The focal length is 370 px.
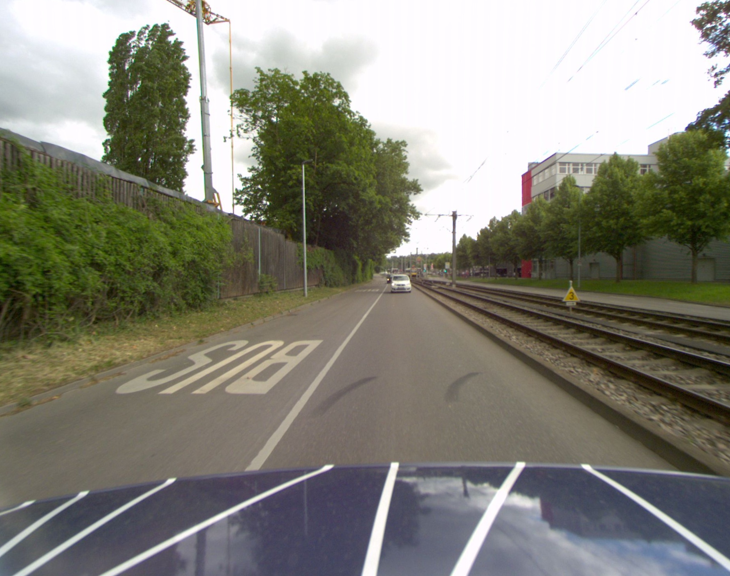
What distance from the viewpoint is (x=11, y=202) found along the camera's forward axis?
639cm

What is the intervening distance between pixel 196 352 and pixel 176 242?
3.20 m

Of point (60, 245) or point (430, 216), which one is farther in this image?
point (430, 216)

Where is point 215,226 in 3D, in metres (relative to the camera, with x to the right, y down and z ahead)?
(-4.83, -2.03, 12.66)

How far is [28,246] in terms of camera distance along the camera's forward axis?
5.94 meters

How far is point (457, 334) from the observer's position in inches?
392

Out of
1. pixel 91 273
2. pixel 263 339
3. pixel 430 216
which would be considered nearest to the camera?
pixel 91 273

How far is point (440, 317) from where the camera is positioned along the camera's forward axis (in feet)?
44.9

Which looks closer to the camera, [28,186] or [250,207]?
[28,186]

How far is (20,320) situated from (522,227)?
57379 mm

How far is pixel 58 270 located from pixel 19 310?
0.75 metres

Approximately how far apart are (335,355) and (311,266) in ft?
62.8

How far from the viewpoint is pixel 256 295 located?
17.3 meters

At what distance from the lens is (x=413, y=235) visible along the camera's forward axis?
42.7 metres

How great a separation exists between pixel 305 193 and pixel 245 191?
16830 mm

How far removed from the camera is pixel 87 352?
714 cm

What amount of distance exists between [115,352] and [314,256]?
2056 centimetres

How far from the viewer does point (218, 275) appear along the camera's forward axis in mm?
11969

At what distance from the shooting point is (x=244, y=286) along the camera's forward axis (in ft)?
51.5

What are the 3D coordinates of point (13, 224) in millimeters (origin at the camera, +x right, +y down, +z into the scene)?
(-4981, -922, 5747)

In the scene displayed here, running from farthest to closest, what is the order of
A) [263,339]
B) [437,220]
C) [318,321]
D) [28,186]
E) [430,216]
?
[437,220], [430,216], [318,321], [263,339], [28,186]

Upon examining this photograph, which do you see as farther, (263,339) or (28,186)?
(263,339)

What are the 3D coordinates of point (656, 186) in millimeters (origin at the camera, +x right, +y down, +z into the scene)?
(24010, -8372, 28382)
